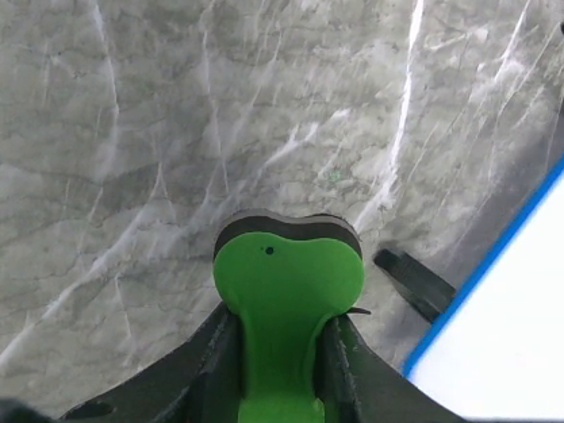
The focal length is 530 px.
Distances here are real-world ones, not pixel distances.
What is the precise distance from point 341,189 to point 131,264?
94mm

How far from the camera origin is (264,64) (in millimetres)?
199

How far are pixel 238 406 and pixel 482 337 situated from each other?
182 millimetres

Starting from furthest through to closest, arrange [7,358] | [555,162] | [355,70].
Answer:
[555,162] → [355,70] → [7,358]

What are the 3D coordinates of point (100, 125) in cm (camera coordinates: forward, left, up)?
(18.0, 6.0, 2.8)

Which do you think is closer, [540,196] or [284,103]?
[284,103]

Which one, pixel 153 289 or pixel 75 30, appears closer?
pixel 75 30

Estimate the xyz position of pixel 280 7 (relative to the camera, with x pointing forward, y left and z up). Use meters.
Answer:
(0.195, 0.000, 0.073)

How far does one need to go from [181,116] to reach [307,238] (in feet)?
0.287

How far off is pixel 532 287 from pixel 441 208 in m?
0.065

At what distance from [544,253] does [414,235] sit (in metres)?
0.070

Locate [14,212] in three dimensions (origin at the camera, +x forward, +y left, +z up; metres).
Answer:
(0.176, 0.087, -0.001)

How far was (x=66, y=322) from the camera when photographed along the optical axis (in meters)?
0.196

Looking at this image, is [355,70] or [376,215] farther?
[376,215]

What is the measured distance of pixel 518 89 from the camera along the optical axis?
10.37 inches

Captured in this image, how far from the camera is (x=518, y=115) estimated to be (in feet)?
0.885

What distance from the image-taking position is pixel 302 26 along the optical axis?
201 millimetres

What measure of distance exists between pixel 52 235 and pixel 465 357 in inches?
8.15

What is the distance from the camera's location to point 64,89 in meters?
0.171

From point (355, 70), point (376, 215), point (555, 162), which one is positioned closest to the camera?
point (355, 70)

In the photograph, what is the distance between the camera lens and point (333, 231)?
127 millimetres

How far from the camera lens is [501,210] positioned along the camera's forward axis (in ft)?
0.947

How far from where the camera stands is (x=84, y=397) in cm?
20.9
